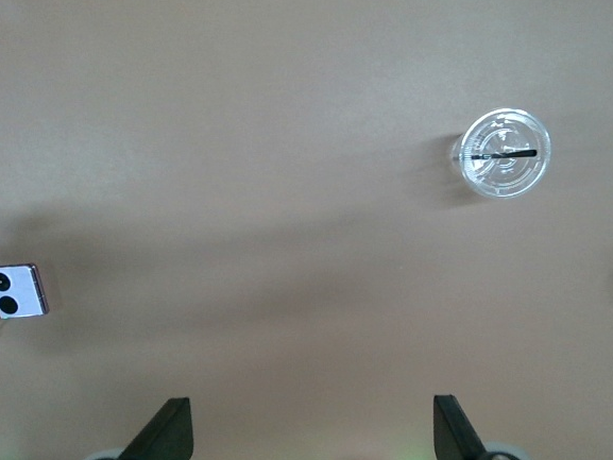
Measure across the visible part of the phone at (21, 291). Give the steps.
Real size ≈ 8.9 cm
Opposite edges: (19, 264), (23, 317)
Size in the image = sqrt((23 - 19)^2 + (317 - 264)^2) = 53 px
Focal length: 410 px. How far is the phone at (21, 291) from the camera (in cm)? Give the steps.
Depth = focal length * real size / size in the image = 410 * 8.9 / 53 = 68.8 cm
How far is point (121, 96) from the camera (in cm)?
58.9
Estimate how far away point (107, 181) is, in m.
0.620
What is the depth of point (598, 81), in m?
0.549
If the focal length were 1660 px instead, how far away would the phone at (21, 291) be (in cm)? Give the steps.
Depth = focal length * real size / size in the image = 1660 * 8.9 / 53 = 278.8 cm
